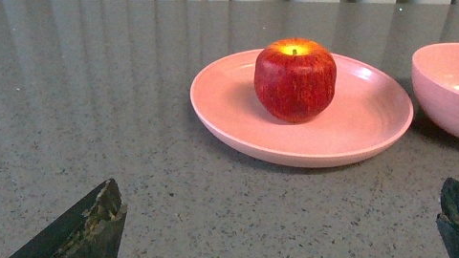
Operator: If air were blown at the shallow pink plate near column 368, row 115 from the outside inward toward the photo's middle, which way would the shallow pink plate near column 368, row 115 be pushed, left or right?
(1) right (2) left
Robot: (2)
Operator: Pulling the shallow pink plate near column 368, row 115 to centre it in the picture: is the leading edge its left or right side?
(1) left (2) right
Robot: (1)
